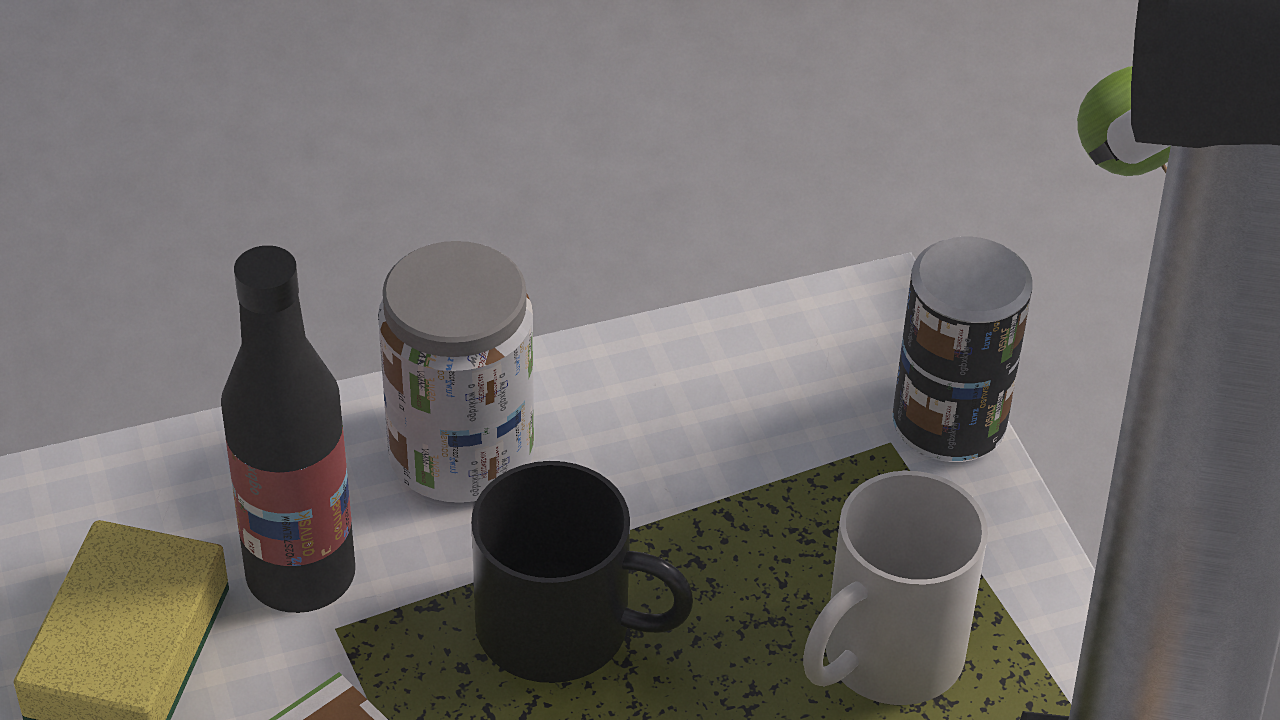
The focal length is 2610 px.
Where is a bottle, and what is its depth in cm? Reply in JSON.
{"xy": [285, 446], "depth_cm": 130.6}
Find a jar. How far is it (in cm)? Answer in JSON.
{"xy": [456, 369], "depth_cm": 137.3}
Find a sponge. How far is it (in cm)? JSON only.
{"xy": [123, 627], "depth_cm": 134.8}
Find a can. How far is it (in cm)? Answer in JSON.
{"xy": [961, 348], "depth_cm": 141.4}
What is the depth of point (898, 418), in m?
1.488
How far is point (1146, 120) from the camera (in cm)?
96.6
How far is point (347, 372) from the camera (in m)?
2.428
